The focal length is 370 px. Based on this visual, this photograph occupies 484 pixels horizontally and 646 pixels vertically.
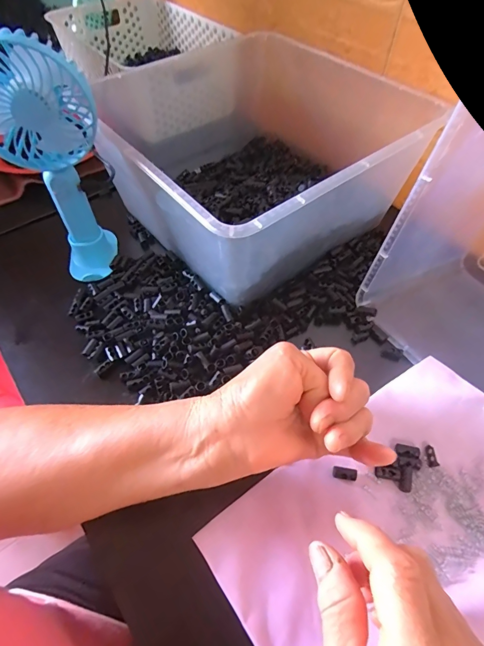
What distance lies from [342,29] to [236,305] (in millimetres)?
373

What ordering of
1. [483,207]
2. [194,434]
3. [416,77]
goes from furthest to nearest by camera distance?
1. [416,77]
2. [483,207]
3. [194,434]

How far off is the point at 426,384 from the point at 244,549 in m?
0.204

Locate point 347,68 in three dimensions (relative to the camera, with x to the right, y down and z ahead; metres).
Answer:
(0.127, -0.306, 0.446)

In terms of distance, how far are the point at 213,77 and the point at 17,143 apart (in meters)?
0.339

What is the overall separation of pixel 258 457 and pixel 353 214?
0.883 ft

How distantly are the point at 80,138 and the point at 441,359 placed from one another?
1.322ft

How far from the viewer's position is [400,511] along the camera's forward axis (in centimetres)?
28.4

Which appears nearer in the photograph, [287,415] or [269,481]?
[287,415]

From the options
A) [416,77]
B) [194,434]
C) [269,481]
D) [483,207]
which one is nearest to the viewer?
[194,434]

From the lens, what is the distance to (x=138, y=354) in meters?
0.359

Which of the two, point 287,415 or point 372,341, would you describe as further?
point 372,341

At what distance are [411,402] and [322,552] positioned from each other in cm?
16.4

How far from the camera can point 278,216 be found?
27.9cm

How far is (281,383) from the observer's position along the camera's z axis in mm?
244

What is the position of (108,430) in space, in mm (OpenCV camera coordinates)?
(-91, 73, 253)

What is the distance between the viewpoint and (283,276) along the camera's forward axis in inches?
15.14

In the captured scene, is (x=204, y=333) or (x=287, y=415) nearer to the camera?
(x=287, y=415)

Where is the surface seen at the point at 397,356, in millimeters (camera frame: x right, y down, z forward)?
(153, 33, 364)

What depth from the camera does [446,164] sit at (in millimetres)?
289

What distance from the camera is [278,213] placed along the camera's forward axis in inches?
10.94

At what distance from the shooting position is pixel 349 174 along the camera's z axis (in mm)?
306

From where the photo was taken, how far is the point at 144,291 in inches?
15.96
